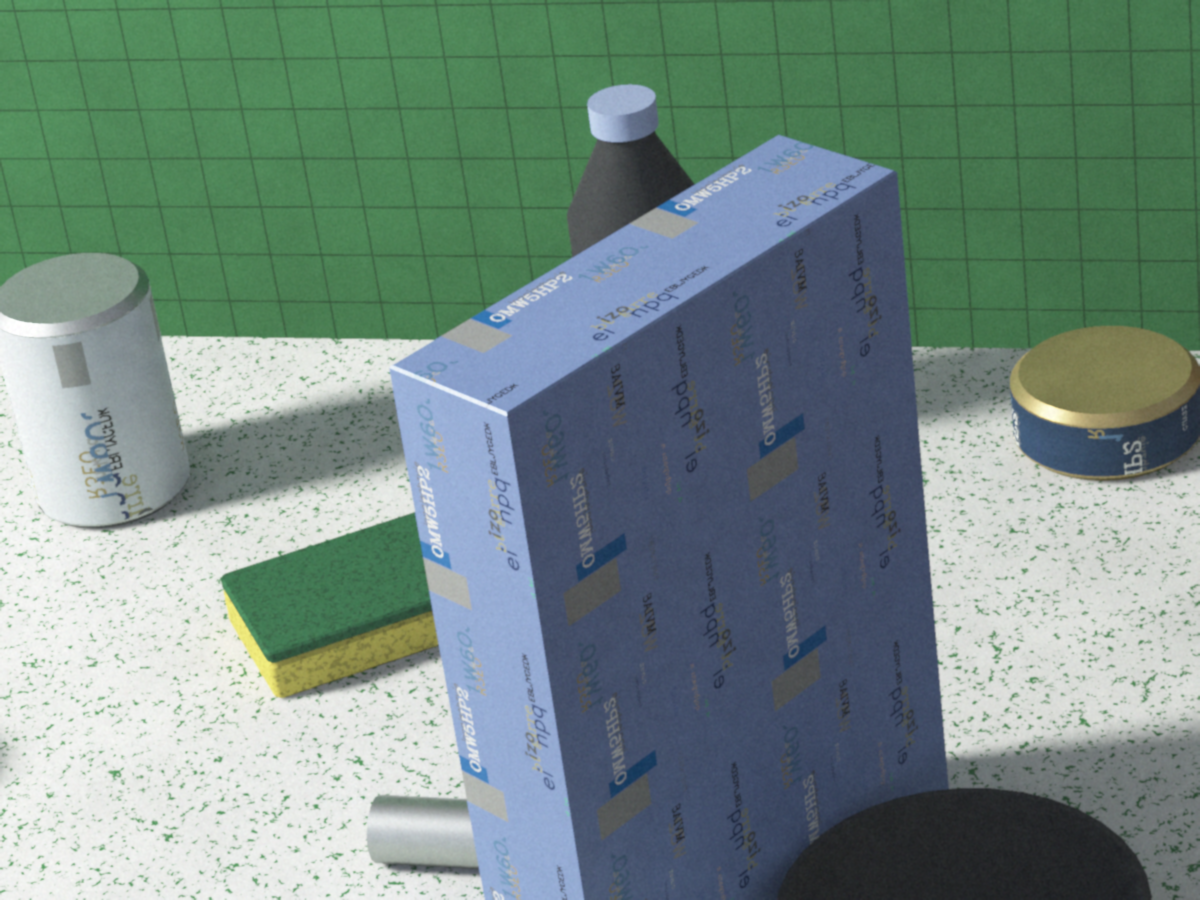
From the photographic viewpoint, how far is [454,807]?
1.29 metres

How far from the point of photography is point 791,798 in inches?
47.44

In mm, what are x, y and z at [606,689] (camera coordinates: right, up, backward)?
(2, -80, -1109)

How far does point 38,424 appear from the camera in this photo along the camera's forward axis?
1.52m

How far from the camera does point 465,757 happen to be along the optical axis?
3.762 ft

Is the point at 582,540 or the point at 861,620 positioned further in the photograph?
the point at 861,620

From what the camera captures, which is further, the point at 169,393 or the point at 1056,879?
the point at 169,393

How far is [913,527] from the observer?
1210mm

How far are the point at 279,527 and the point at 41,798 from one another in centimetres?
20.7

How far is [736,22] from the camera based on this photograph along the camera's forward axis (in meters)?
1.86

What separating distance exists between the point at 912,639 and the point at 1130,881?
0.12 m

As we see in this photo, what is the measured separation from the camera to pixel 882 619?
3.980ft

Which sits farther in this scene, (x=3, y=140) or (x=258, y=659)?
(x=3, y=140)

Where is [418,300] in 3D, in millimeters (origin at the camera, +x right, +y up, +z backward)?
(-110, 91, -2013)

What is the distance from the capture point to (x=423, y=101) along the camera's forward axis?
6.355ft

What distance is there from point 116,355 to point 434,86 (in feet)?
1.56

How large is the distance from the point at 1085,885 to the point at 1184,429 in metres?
0.32
